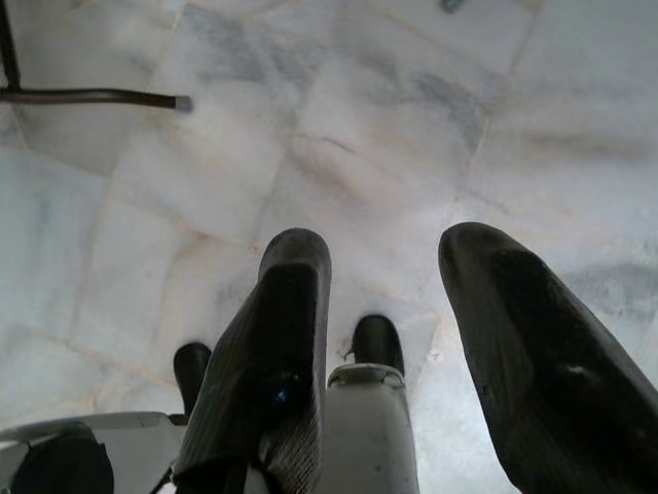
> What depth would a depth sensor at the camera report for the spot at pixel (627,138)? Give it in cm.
61.8 centimetres from the camera.
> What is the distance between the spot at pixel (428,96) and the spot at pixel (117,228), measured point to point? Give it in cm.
Straight line: 55.6 centimetres.
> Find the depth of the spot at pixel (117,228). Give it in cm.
Estimated at 69.5 centimetres.
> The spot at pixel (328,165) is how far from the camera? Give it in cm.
Roughly 66.2 centimetres.
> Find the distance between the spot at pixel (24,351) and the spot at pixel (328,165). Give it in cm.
Close to 60.2 centimetres.
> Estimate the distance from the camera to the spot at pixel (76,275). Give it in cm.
69.8 centimetres.
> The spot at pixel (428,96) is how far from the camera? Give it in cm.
That's 65.1 centimetres.
